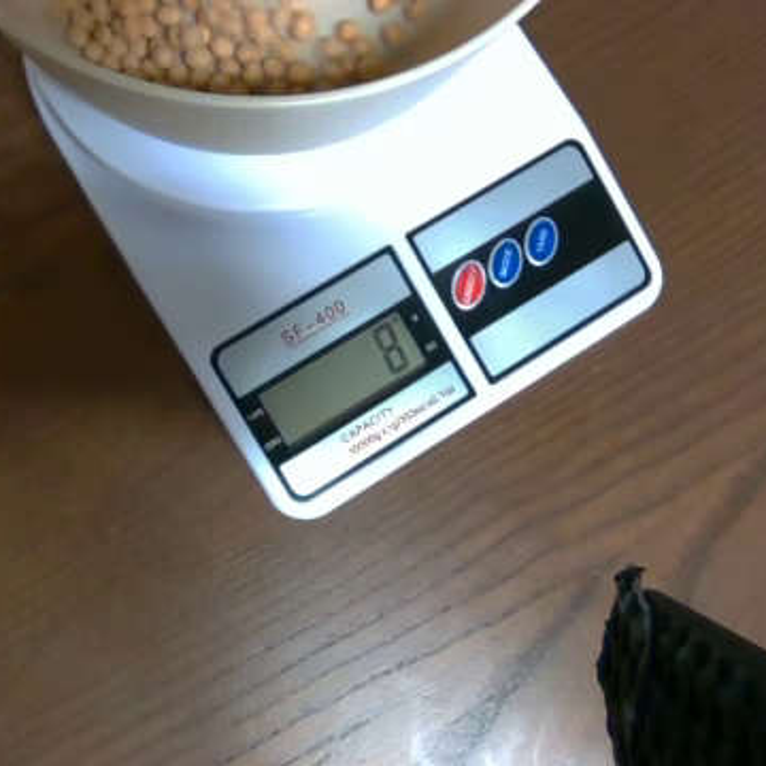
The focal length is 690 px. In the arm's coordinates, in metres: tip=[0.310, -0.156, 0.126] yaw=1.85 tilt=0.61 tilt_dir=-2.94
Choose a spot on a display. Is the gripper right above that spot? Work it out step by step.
Display: at (377, 358)
Going straight down, the gripper lands at: (260, 546)
Error right in the image ~ 0.036 m
Error up in the image ~ 0.059 m
Image right, in the arm's axes = (cos(yaw), sin(yaw)) = (cos(1.85), sin(1.85)) = (-0.276, 0.961)
Image up, in the arm's axes = (-sin(yaw), cos(yaw)) = (-0.961, -0.276)
Move = error right * image right + error up * image up = 0.036 * (-0.276, 0.961) + 0.059 * (-0.961, -0.276) = (-0.067, 0.018) m
Goal = tip + move = (0.310, -0.156) + (-0.067, 0.018) = (0.243, -0.138) m
Length of the move = sqrt((-0.067)**2 + 0.018**2) = 0.069 m
Lined up (within 0.02 m)? 0.069 >= 0.02, so no
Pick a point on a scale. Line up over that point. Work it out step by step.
Scale: at (381, 273)
Going straight down, the gripper lands at: (260, 546)
Error right in the image ~ 0.036 m
Error up in the image ~ 0.086 m
Image right, in the arm's axes = (cos(yaw), sin(yaw)) = (cos(1.85), sin(1.85)) = (-0.276, 0.961)
Image up, in the arm's axes = (-sin(yaw), cos(yaw)) = (-0.961, -0.276)
Move = error right * image right + error up * image up = 0.036 * (-0.276, 0.961) + 0.086 * (-0.961, -0.276) = (-0.093, 0.011) m
Goal = tip + move = (0.310, -0.156) + (-0.093, 0.011) = (0.217, -0.145) m
Length of the move = sqrt((-0.093)**2 + 0.011**2) = 0.094 m
Lined up before moving (within 0.02 m)? 0.094 >= 0.02, so no
